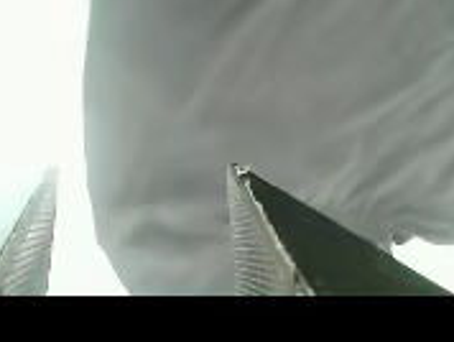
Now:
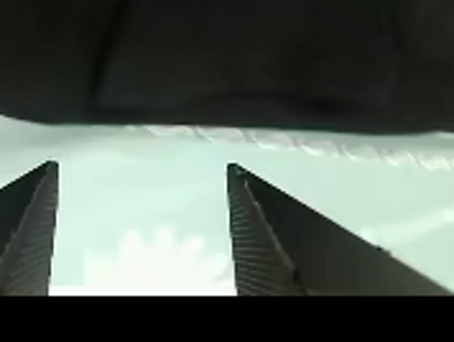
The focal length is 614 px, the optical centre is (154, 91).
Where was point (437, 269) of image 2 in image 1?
out of view
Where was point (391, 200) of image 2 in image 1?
out of view
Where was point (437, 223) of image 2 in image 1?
out of view
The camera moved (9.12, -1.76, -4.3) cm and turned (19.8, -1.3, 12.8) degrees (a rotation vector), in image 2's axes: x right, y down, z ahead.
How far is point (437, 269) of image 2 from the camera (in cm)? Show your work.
In image 1: out of view, so can't triangulate
Depth by eye ≈ 42.2 cm
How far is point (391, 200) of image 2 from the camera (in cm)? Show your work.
In image 1: out of view, so can't triangulate
Depth by eye ≈ 39.2 cm
